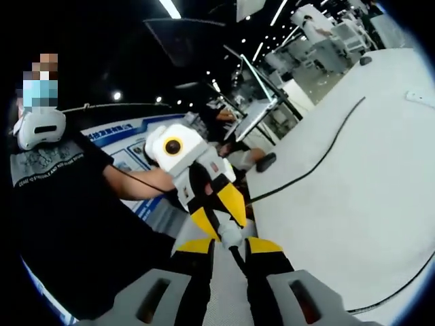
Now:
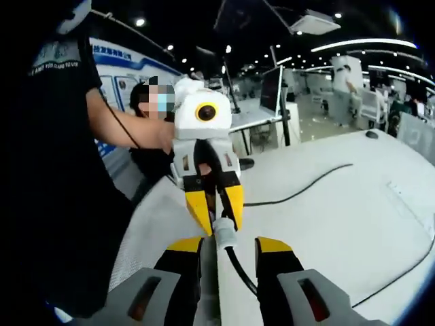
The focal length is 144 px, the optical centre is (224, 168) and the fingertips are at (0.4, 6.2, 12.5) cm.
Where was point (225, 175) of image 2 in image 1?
[214, 182]
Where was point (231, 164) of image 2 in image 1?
[218, 169]
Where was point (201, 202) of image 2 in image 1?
[202, 217]
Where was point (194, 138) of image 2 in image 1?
[186, 168]
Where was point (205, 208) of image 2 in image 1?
[206, 220]
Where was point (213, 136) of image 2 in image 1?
[195, 157]
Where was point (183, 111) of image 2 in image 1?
[157, 156]
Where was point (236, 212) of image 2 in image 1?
[234, 211]
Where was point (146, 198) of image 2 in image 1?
[182, 231]
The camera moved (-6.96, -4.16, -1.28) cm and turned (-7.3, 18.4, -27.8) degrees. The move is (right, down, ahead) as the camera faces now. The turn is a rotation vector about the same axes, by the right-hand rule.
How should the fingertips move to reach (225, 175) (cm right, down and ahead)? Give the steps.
In image 1: (214, 182)
Lens distortion: small
With the camera's turn undone = (214, 182) rotated by (7.3, -18.4, 27.8) degrees = (165, 146)
Shift in x = 165 - 225 = -60 px
Pixels from centre = 165 - 224 = -59 px
Depth = (focal length * move right - pixels from centre * move ahead) / shift = (144 * (-6.96) - (-59) * (-1.28)) / (-60) = (-1002.24 - 75.52) / (-60) = -1077.76 / (-60) = 18.0 cm
Right of the camera = (x - centre x) * depth / focal length = (225 - 224) * 18.0 / 144 = 0.1 cm
Down from the camera = (y - centre y) * depth / focal length = (175 - 168) * 18.0 / 144 = 0.9 cm
Offset = (right, down, depth) - fingertips = (0.1, 0.9, 18.0) - (0.4, 6.2, 12.5) = (-0.3, -5.3, 5.5) cm
Between the fingers? no
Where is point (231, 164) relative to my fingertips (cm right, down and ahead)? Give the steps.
In image 1: (218, 169)
Lens distortion: small
With the camera's turn undone = (218, 169) rotated by (7.3, -18.4, 27.8) degrees = (176, 136)
Shift in x = 176 - 231 = -55 px
Pixels from centre = 176 - 224 = -48 px
Depth = (focal length * move right - pixels from centre * move ahead) / shift = (144 * (-6.96) - (-48) * (-1.28)) / (-55) = (-1002.24 - 61.44) / (-55) = -1063.68 / (-55) = 19.3 cm
Right of the camera = (x - centre x) * depth / focal length = (231 - 224) * 19.3 / 144 = 0.9 cm
Down from the camera = (y - centre y) * depth / focal length = (164 - 168) * 19.3 / 144 = -0.5 cm
Offset = (right, down, depth) - fingertips = (0.9, -0.5, 19.3) - (0.4, 6.2, 12.5) = (0.5, -6.7, 6.8) cm
Between the fingers? no
